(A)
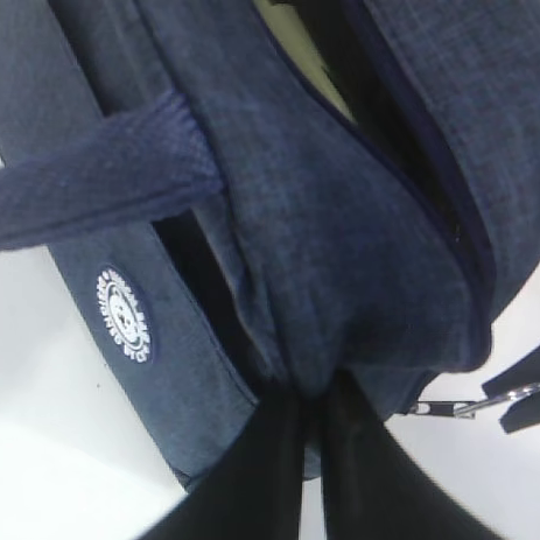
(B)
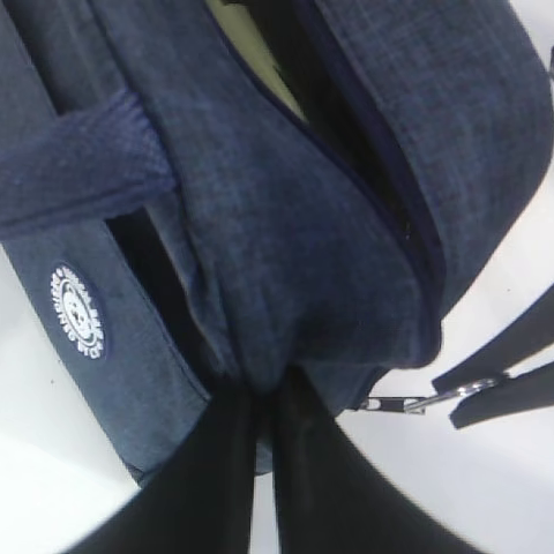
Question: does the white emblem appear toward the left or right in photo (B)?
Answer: Left.

